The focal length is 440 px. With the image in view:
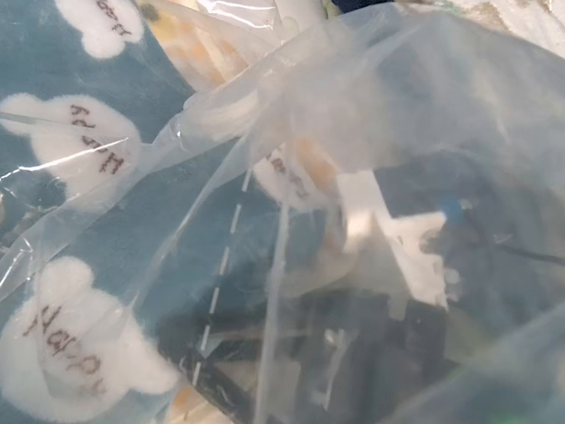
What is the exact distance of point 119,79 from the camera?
0.708ft

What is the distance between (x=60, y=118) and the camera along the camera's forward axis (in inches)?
7.54

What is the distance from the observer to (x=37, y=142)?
184 mm

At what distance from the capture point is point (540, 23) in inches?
13.60

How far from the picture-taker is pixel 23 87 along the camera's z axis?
0.626 feet

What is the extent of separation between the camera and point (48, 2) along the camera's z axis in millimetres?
213

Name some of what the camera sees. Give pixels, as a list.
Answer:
- plastic film (517, 166)

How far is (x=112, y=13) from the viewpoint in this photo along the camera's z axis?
0.233 m
